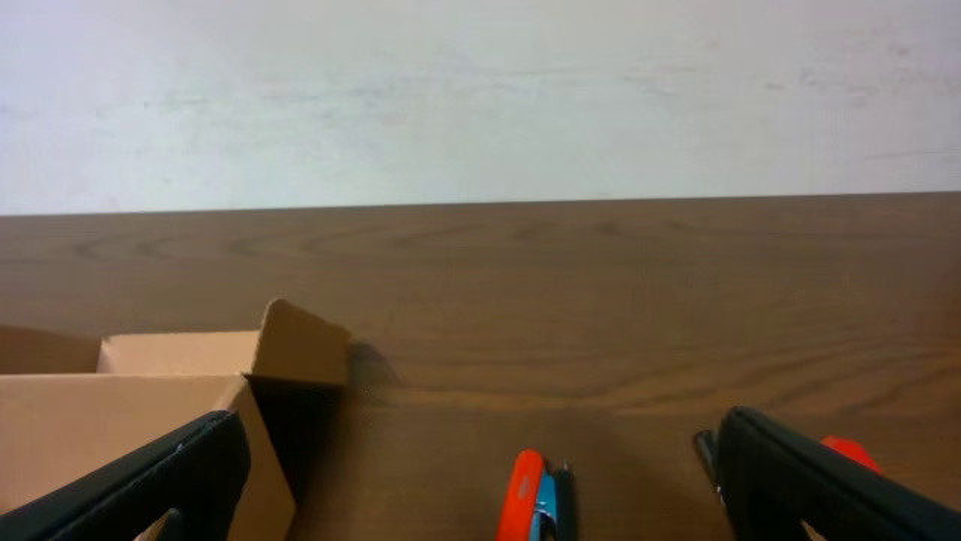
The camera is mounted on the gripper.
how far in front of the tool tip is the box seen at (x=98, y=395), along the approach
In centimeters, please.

About 10.4 cm

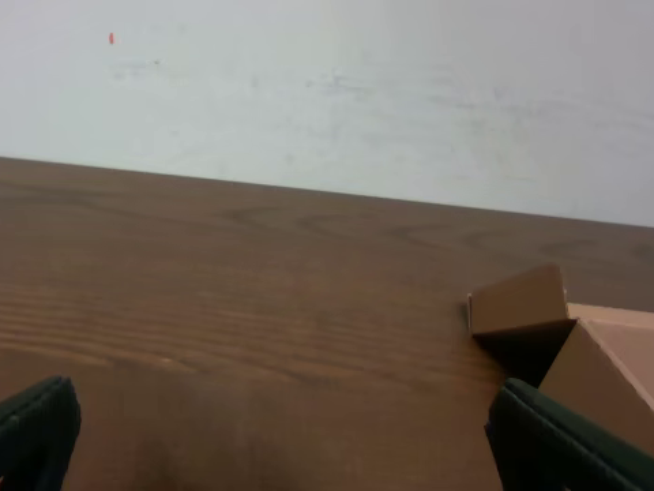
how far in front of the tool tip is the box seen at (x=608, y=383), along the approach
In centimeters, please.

About 9.7 cm

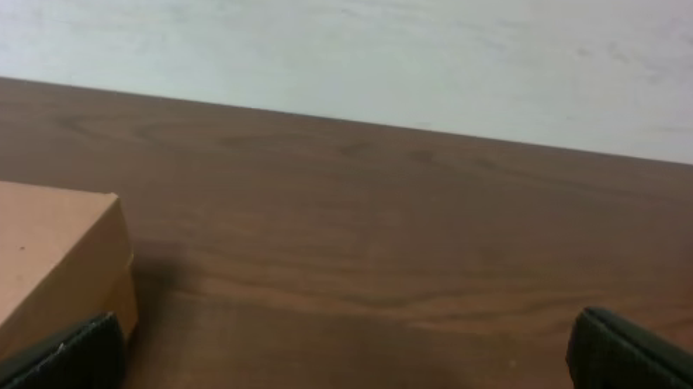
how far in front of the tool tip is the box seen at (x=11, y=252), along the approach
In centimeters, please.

About 9.3 cm

